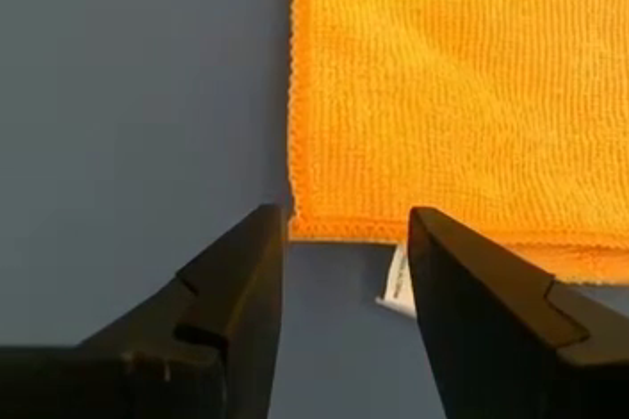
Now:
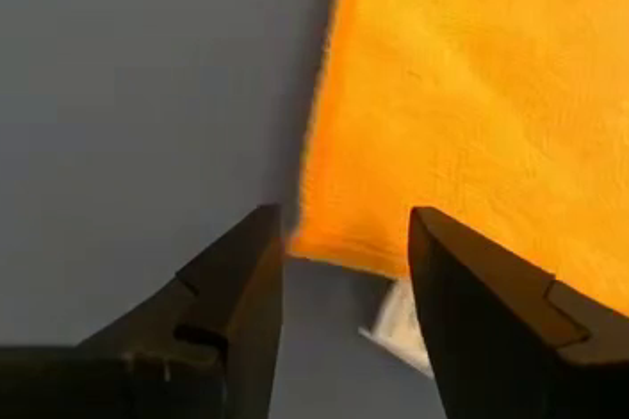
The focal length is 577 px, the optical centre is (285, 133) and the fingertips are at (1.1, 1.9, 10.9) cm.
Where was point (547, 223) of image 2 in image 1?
[529, 168]
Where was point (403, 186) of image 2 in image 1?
[382, 160]
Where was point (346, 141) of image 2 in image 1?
[324, 131]
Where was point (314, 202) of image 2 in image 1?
[304, 190]
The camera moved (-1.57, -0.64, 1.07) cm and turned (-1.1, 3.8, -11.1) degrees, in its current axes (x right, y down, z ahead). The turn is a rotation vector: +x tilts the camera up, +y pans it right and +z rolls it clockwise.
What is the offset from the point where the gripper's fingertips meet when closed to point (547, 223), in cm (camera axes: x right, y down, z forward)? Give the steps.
Match in image 1: (529, 168)
Lens distortion: small
Without the rotation = (529, 168) rotated by (1.1, -3.8, 11.1) degrees = (475, 198)
Parallax in x = 475 - 547 = -72 px
Pixels from centre = 475 - 285 = 190 px
Depth = (focal length · move right - pixels from centre · move ahead) / parallax = (577 · (-1.57) - 190 · 1.07) / (-72) = (-905.89 - 203.3) / (-72) = -1109.19 / (-72) = 15.4 cm
Right of the camera = (x - centre x) · depth / focal length = (547 - 285) · 15.4 / 577 = 7.0 cm
Down from the camera = (y - centre y) · depth / focal length = (223 - 133) · 15.4 / 577 = 2.4 cm
From the fingertips = (right, down, depth) - fingertips = (7.0, 2.4, 15.4) - (1.1, 1.9, 10.9) = (5.9, 0.5, 4.5) cm
Between the fingers? no
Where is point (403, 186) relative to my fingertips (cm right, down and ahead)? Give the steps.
Match in image 1: (382, 160)
Lens distortion: small
Without the rotation = (382, 160) rotated by (1.1, -3.8, 11.1) degrees = (337, 163)
Parallax in x = 337 - 403 = -66 px
Pixels from centre = 337 - 285 = 52 px
Depth = (focal length · move right - pixels from centre · move ahead) / parallax = (577 · (-1.57) - 52 · 1.07) / (-66) = (-905.89 - 55.64) / (-66) = -961.53 / (-66) = 14.6 cm
Right of the camera = (x - centre x) · depth / focal length = (403 - 285) · 14.6 / 577 = 3.0 cm
Down from the camera = (y - centre y) · depth / focal length = (186 - 133) · 14.6 / 577 = 1.3 cm
From the fingertips = (right, down, depth) - fingertips = (3.0, 1.3, 14.6) - (1.1, 1.9, 10.9) = (1.9, -0.6, 3.7) cm
Between the fingers? no
